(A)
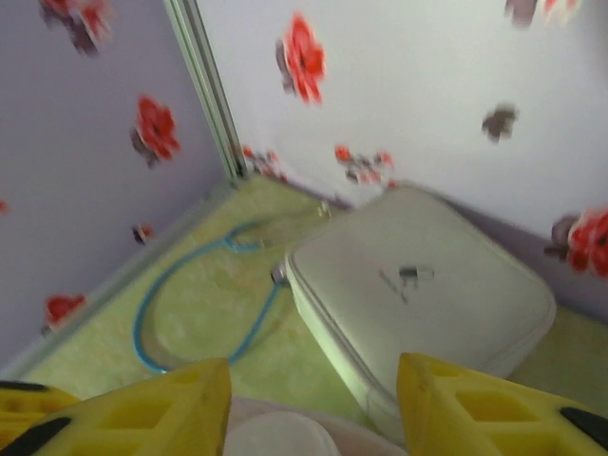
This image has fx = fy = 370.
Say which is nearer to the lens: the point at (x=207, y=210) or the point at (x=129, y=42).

the point at (x=129, y=42)

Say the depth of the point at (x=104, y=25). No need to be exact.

0.50 m

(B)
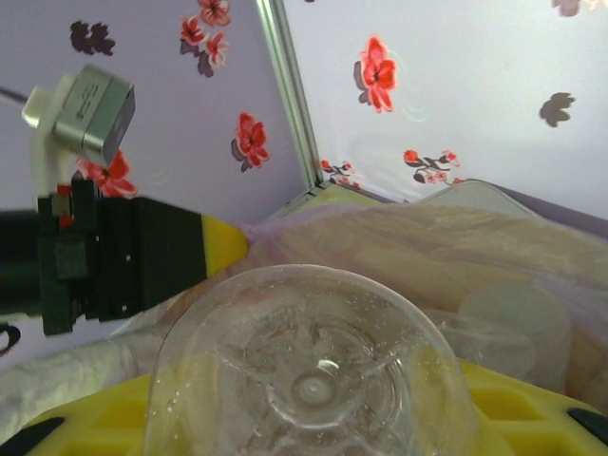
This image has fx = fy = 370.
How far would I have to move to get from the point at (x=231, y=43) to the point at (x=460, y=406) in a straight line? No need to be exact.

0.70 m

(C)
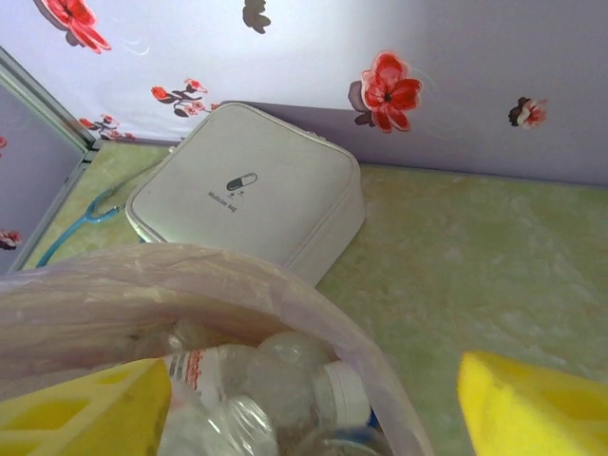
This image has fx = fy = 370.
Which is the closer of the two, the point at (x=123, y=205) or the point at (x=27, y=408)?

the point at (x=27, y=408)

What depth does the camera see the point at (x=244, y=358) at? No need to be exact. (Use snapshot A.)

0.49 m

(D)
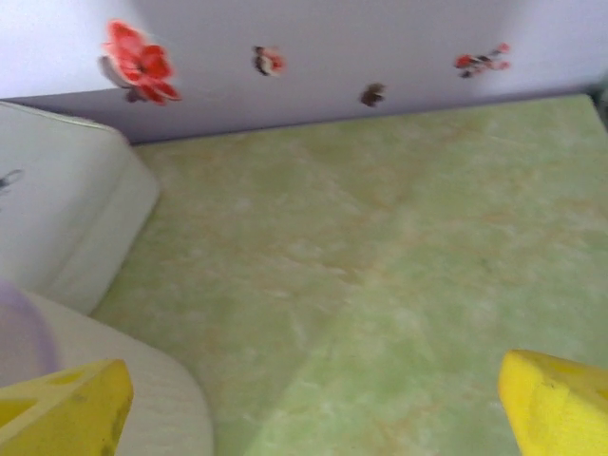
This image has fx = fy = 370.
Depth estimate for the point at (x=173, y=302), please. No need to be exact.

0.43 m

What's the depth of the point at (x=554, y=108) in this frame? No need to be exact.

0.48 m

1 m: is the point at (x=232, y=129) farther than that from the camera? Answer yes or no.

no

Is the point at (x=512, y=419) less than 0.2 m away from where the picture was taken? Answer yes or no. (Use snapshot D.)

yes

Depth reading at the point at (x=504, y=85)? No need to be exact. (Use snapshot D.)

0.49 m

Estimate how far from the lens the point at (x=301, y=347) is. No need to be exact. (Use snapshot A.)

0.49 m

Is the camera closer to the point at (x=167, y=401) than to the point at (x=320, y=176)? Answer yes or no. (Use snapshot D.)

yes

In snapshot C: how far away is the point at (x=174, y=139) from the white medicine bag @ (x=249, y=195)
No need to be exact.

0.30 m

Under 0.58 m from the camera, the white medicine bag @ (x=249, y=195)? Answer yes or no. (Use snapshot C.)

yes

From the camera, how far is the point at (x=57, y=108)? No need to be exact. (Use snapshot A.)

0.49 m

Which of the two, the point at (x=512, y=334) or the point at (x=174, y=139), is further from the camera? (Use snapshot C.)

the point at (x=174, y=139)

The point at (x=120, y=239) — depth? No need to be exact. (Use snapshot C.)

0.58 m

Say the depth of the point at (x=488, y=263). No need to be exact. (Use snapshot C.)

0.43 m

